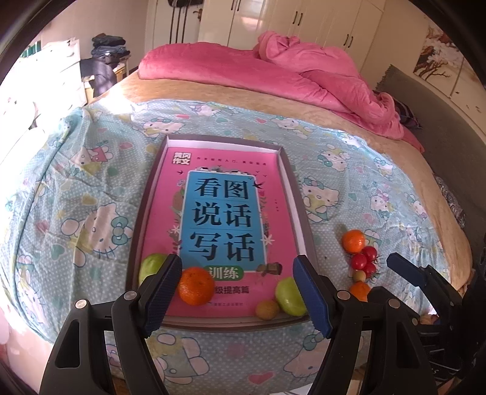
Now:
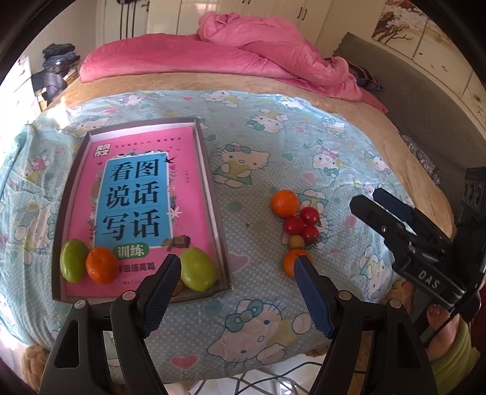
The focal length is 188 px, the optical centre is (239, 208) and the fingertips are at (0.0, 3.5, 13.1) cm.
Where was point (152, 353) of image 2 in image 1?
[233, 371]
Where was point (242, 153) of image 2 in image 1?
[317, 188]
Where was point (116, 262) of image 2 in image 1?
[212, 285]
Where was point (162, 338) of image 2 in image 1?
[247, 357]
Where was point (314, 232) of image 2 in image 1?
[372, 269]
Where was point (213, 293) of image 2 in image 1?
[302, 317]
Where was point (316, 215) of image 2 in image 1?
[375, 254]
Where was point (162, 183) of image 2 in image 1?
[253, 208]
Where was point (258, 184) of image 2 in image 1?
[333, 221]
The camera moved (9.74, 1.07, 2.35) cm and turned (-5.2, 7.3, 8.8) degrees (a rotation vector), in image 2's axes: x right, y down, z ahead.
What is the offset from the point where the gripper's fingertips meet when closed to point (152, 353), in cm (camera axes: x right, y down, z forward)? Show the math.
Same point in image 1: (233, 371)
Lens distortion: too large to triangulate
Depth ≈ 14.8 cm
Right of the camera ≈ -9.8 cm
Down from the camera ≈ 16.4 cm
From the fingertips = (right, down, depth) − fingertips = (-9.8, 16.4, 14.8) − (0.0, 3.5, 13.1) = (-9.8, 12.9, 1.7) cm
Between the fingers? no
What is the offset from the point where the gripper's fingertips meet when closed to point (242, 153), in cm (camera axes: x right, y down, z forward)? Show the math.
Same point in image 1: (317, 188)
Lens distortion: too large to triangulate
Depth ≈ 34.3 cm
Right of the camera ≈ 0.5 cm
Down from the camera ≈ -10.3 cm
From the fingertips = (right, down, depth) − fingertips = (0.5, -10.3, 34.3) − (0.0, 3.5, 13.1) = (0.5, -13.8, 21.2) cm
Between the fingers? no
